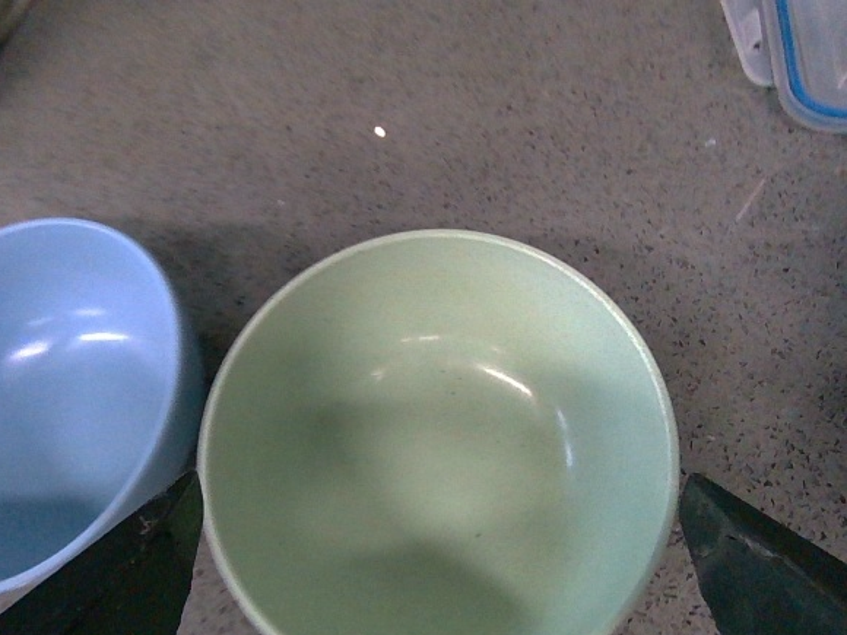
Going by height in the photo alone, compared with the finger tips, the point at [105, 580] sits lower.
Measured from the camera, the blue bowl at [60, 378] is 25.0 cm away.
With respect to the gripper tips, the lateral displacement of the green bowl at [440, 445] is 1.4 cm right.
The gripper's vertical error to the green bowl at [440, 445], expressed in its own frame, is 6.5 cm down.
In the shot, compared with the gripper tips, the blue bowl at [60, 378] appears higher.
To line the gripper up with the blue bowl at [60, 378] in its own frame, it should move 14.7 cm left and 6.4 cm down.
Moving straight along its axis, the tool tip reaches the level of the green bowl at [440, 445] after 9.2 cm.
